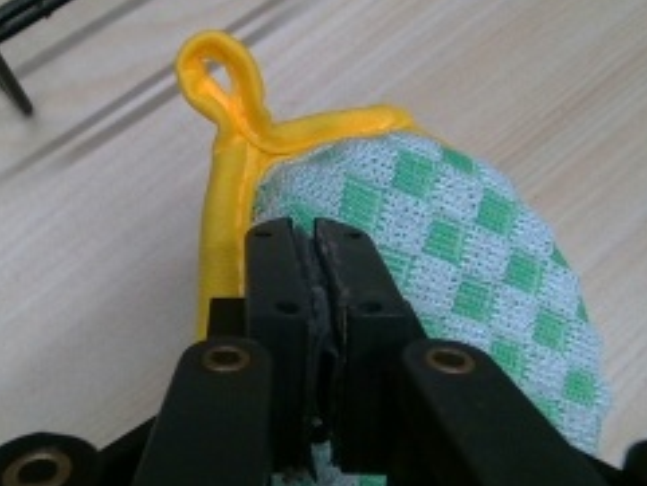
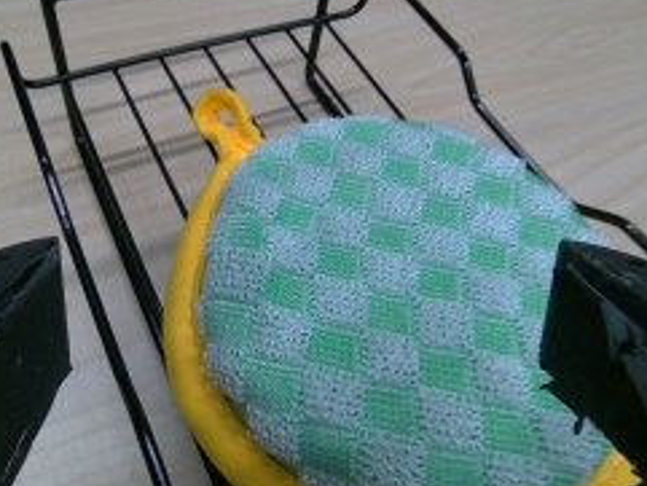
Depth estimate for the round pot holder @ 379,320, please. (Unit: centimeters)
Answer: Approx. 13.0 cm
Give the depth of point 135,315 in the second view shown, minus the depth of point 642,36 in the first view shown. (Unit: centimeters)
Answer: -3.9 cm
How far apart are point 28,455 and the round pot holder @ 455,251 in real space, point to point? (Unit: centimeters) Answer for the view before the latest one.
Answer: Approx. 11.0 cm
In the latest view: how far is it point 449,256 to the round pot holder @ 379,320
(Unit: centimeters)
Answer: Approx. 2.6 cm
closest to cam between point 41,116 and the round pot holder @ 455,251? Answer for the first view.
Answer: The round pot holder @ 455,251
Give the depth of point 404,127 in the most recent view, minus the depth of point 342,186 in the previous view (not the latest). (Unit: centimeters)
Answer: 2.5 cm
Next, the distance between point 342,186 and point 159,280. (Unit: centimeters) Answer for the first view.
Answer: Approx. 6.4 cm
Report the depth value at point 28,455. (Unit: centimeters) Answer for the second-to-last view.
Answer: Approx. 5.7 cm
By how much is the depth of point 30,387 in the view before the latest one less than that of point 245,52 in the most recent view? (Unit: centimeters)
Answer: 11.4 cm
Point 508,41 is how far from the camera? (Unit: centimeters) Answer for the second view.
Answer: Approx. 30.4 cm
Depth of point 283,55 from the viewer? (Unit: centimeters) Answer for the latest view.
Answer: Approx. 27.0 cm
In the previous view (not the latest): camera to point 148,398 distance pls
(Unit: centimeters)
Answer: Approx. 15.7 cm
